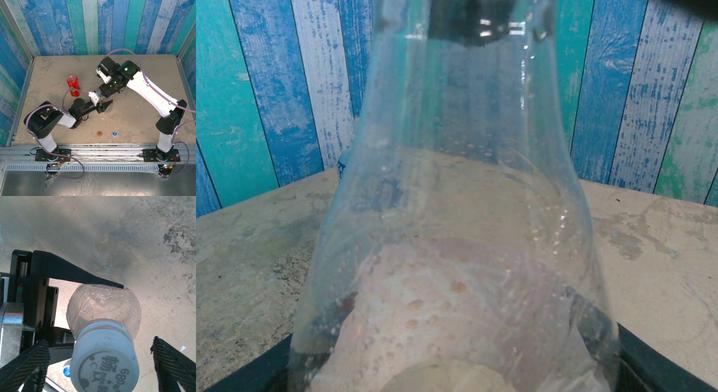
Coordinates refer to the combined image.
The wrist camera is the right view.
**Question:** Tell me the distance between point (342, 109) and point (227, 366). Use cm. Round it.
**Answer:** Straight line: 51 centimetres.

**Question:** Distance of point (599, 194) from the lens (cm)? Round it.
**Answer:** I'd estimate 54 centimetres.

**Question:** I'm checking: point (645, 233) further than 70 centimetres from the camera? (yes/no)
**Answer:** no

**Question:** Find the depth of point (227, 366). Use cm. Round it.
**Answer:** Around 25 centimetres.

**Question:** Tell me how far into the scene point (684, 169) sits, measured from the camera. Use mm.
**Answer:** Maybe 559 millimetres.

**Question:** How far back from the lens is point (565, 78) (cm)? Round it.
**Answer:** Estimated at 60 centimetres.

